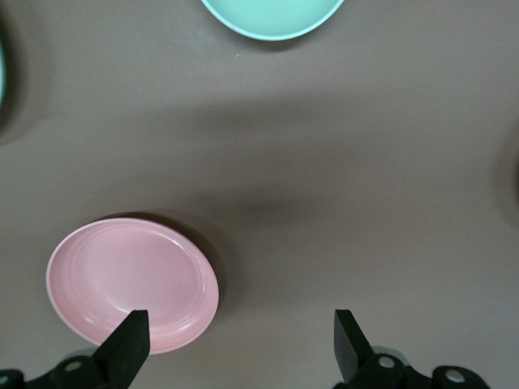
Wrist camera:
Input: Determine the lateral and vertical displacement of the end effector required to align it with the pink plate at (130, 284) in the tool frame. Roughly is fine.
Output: left 16cm; down 7cm
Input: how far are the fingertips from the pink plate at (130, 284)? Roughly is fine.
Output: 28cm
